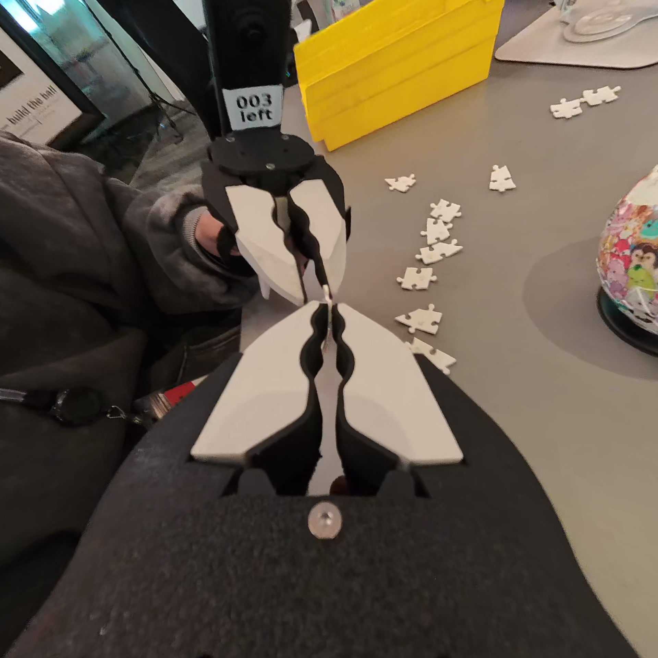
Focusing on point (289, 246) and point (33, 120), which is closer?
point (289, 246)

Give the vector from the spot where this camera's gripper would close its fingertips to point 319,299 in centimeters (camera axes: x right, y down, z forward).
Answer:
(-1.1, -2.5, 18.2)

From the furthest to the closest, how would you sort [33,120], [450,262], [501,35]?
1. [501,35]
2. [33,120]
3. [450,262]

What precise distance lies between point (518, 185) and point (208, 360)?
433 mm

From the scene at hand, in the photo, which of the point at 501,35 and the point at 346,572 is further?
the point at 501,35

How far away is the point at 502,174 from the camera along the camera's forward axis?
1.057 ft

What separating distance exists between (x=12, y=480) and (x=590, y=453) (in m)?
0.40

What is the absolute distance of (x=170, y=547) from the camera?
4.5cm

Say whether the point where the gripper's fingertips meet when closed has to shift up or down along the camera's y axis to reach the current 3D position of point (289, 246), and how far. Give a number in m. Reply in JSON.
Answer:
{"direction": "up", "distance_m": 0.052}

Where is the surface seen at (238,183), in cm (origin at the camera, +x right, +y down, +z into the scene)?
(-5.9, -9.4, 18.0)

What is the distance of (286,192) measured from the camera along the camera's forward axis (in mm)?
201

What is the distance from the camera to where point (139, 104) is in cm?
369.6

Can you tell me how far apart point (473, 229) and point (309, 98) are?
1.037 ft

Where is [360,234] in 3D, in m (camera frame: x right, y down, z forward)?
(0.041, -0.122, 0.359)

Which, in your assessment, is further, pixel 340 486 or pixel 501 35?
pixel 501 35

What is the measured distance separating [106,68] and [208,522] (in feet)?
17.48

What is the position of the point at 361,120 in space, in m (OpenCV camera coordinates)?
(0.052, -0.339, 0.448)

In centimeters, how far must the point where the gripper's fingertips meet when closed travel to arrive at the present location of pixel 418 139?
41.2

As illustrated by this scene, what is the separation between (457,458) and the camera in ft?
0.21

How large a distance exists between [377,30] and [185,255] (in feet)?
1.83

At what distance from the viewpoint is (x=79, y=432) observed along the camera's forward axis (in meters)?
0.24

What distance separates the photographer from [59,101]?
0.46m

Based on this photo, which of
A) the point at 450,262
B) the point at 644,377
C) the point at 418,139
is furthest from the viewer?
the point at 418,139

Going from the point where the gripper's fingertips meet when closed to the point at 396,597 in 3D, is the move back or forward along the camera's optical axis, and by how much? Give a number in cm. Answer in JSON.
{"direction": "back", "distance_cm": 10.2}

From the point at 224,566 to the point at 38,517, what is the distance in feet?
0.89

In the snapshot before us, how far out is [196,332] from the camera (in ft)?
1.35

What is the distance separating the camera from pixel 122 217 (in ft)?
1.12
